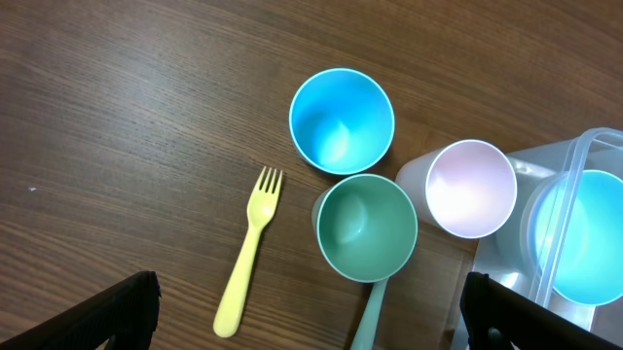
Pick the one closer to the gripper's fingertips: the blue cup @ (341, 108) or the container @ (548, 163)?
The blue cup.
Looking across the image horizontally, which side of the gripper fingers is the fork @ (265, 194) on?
Left.
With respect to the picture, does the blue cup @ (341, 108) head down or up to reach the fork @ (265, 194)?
Down.
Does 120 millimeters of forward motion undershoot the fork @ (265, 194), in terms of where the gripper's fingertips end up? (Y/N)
Y.
